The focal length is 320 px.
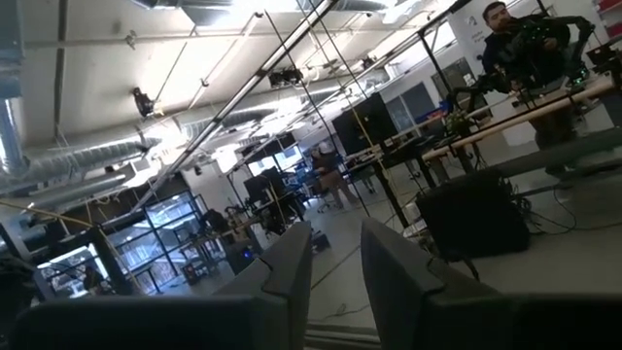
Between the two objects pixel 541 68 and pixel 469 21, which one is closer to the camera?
pixel 541 68

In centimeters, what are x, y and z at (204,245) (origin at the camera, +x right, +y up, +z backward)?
(-174.0, -112.8, -530.1)

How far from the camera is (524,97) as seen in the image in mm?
2512

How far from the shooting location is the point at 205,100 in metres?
5.246

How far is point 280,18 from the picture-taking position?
3.813 meters

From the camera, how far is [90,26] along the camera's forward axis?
287.4 cm

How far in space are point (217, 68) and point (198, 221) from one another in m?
2.529

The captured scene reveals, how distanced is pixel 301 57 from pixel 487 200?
3.592 meters

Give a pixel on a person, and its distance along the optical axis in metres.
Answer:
[505,39], 2.616 metres

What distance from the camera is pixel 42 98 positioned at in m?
3.413

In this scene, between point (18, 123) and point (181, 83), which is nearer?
point (18, 123)

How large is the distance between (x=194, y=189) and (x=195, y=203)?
26.1 centimetres

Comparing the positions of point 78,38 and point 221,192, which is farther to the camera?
point 221,192

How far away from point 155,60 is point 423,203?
11.148ft

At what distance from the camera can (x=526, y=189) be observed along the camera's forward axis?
293.6 centimetres

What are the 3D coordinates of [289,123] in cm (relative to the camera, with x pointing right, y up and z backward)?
(-34.2, 97.7, -569.0)

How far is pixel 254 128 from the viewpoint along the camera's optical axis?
226.72 inches

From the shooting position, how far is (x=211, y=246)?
5.310 m
